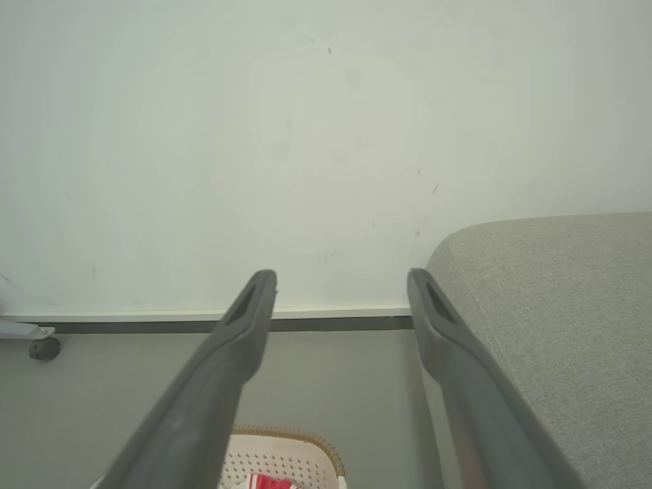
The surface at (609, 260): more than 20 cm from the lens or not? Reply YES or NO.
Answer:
YES
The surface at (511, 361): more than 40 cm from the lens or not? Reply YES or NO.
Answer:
NO
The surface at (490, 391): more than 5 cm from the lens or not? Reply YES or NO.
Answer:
YES
